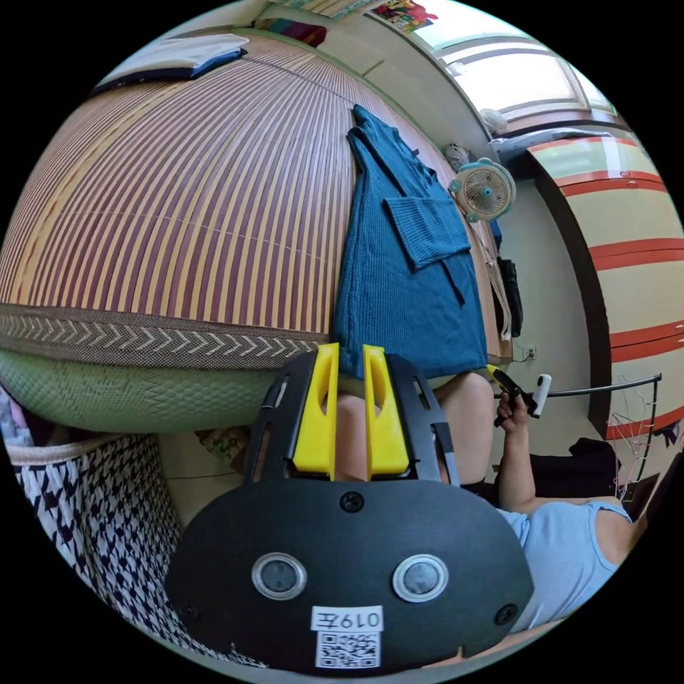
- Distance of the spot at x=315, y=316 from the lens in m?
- 0.207 metres.
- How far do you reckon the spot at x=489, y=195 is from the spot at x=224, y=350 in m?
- 1.225 metres.
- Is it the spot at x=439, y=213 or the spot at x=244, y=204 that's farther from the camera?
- The spot at x=439, y=213.
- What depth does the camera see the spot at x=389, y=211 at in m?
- 0.298 metres.
